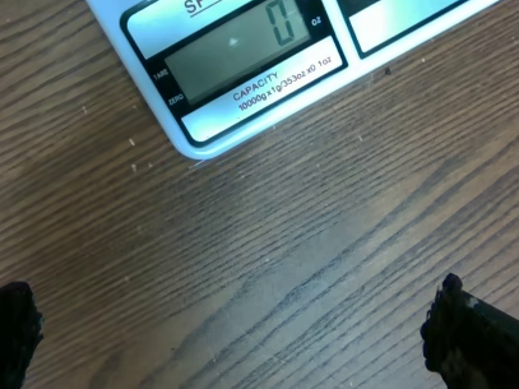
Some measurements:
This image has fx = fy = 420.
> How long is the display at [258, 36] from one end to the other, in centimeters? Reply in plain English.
Looks like 5.1 cm.
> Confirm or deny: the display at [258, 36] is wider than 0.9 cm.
Yes.
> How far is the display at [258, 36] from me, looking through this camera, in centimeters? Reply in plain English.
Its depth is about 15.0 cm.
